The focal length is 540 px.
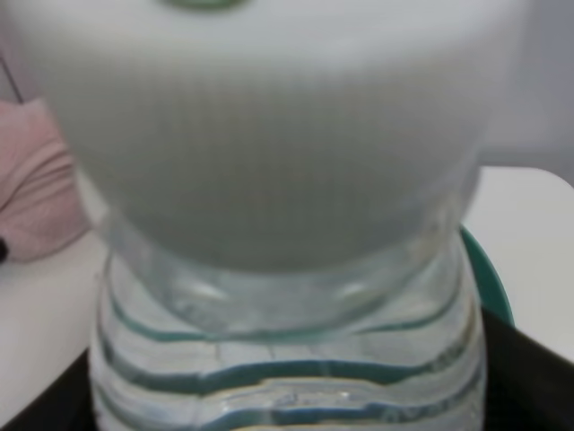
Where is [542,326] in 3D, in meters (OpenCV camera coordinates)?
(0.152, 0.064, 0.324)

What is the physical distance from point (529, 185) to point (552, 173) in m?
0.025

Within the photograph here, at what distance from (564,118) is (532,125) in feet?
0.069

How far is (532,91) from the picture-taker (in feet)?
1.206

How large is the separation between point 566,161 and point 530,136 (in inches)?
1.53

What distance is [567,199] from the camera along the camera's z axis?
390mm

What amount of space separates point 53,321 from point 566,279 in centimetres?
31.7

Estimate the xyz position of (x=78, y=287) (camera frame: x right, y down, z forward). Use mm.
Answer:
(-128, 43, 339)

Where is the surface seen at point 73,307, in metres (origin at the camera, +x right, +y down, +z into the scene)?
(-0.128, 0.053, 0.330)

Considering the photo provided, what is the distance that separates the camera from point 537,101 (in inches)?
14.67

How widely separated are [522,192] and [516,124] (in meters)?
0.049

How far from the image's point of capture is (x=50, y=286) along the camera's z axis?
0.339 meters

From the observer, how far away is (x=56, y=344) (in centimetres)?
31.4

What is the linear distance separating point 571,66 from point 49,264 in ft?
1.173

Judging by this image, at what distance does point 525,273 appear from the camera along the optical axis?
1.145ft

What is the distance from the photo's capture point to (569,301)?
336 millimetres

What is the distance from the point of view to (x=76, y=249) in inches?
14.06

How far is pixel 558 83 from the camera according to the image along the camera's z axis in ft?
1.184
